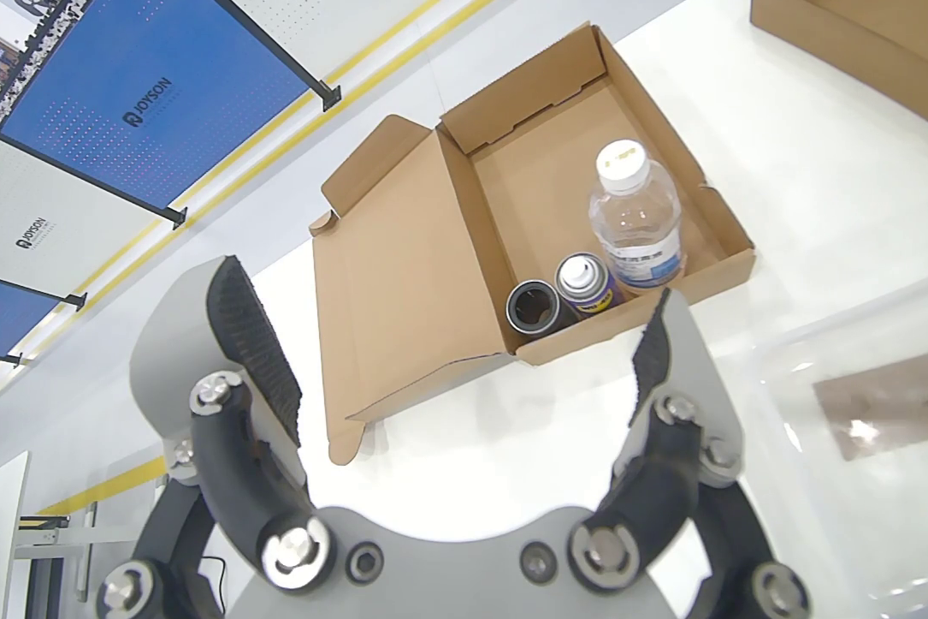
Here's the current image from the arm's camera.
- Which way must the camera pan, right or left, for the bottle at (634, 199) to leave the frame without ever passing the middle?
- left
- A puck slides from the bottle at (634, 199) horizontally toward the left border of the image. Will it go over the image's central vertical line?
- yes
